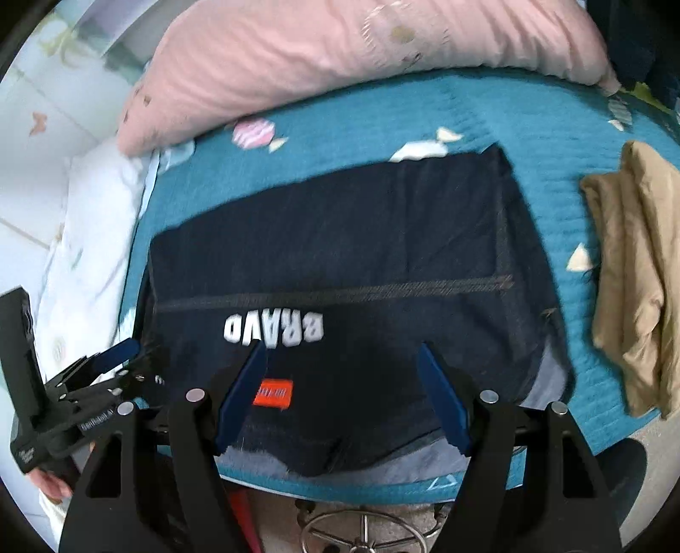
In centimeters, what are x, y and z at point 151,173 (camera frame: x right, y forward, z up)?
(-41.6, 44.9, 24.5)

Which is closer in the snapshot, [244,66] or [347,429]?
[347,429]

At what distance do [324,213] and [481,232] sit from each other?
160 mm

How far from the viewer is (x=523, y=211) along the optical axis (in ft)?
0.710

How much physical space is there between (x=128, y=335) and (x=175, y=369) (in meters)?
0.171

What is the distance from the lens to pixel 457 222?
0.220 m

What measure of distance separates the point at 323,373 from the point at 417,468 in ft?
0.416

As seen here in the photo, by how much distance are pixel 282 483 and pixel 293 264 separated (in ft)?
0.787

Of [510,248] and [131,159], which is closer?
[510,248]

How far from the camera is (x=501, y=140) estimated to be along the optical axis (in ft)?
0.812

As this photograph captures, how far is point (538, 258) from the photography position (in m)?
0.197

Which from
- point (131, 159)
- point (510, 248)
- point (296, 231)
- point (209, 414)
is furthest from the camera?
point (131, 159)

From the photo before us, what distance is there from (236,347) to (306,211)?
0.553 feet

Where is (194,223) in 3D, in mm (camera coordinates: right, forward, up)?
(-205, 336, 84)

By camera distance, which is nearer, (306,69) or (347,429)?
(347,429)

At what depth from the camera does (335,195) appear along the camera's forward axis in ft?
0.888

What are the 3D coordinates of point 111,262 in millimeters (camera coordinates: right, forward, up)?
(-454, 388, 40)

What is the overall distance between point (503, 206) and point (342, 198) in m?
0.171

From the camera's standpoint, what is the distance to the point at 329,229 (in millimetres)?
265

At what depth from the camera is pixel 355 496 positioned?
0.192 metres

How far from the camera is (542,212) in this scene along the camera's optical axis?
213 millimetres

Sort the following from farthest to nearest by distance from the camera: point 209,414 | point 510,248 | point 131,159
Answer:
point 131,159 > point 510,248 > point 209,414

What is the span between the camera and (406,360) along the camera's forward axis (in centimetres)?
20.6
